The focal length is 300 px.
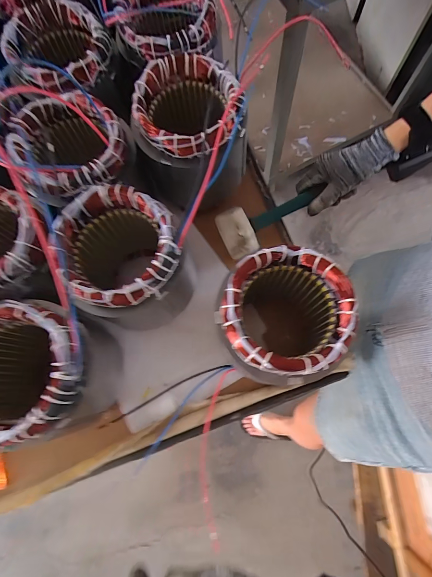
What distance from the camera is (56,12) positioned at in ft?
1.392

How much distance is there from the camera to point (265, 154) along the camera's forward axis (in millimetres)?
1268

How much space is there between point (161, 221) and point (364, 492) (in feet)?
3.773

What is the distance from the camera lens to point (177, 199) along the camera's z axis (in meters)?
0.499

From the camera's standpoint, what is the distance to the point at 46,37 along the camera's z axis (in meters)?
0.444

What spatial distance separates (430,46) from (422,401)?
148.5cm

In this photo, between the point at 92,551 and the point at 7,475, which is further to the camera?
the point at 92,551

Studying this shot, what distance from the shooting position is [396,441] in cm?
41.1

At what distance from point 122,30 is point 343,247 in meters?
1.217

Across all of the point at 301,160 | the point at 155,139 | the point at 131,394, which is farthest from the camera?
the point at 301,160

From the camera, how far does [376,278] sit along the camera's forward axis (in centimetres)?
53.1

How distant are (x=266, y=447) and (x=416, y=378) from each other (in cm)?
93.7

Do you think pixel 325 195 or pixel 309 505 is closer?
pixel 325 195

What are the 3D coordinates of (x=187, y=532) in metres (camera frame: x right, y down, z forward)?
(-0.102, 0.887, 1.045)

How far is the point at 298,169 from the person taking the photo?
4.472 ft

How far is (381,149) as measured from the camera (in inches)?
16.01

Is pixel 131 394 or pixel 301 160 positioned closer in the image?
pixel 131 394

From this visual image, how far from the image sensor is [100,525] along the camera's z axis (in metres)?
1.046

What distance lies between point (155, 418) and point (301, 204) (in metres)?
0.392

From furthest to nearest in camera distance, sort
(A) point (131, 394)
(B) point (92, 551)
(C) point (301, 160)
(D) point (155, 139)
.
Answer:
(C) point (301, 160), (B) point (92, 551), (A) point (131, 394), (D) point (155, 139)

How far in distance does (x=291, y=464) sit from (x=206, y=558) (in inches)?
17.54

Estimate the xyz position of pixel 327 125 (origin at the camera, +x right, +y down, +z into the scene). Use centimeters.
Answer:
(49.7, -71.6, 133.2)

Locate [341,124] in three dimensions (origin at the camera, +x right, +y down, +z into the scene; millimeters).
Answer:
(559, -720, 1329)
